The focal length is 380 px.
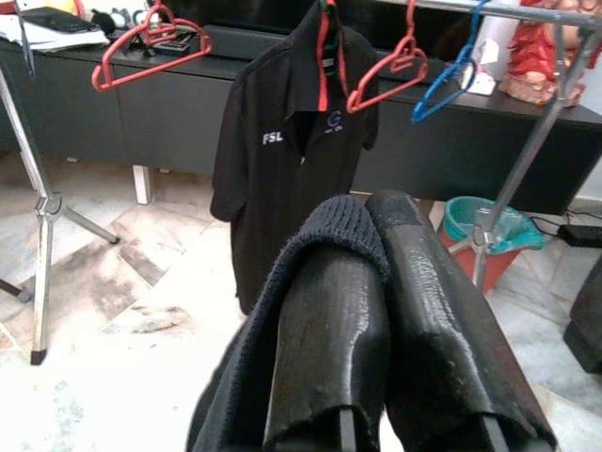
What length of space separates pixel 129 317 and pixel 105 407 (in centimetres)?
24.1

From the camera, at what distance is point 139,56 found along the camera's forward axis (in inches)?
42.53

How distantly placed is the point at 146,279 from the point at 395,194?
3.818 feet

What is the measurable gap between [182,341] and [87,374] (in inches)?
8.66

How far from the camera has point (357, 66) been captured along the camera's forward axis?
0.701 m

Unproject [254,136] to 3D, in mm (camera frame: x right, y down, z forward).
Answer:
(-84, -151, 666)

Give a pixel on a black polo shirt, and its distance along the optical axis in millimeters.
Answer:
(293, 160), 768 millimeters

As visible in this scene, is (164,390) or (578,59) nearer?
(578,59)

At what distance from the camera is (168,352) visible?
95.6 centimetres

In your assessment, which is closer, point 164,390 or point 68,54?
point 164,390

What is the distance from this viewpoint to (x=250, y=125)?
2.140 feet

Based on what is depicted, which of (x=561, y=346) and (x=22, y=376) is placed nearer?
(x=22, y=376)

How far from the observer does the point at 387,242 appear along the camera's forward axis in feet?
0.237

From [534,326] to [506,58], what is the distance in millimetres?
939

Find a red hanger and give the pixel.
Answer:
(355, 99)

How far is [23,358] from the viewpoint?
0.898m

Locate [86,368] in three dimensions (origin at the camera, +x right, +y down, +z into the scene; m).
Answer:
(-0.510, 0.342, 0.897)

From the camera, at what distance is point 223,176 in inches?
27.73

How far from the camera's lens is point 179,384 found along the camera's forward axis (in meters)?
0.894
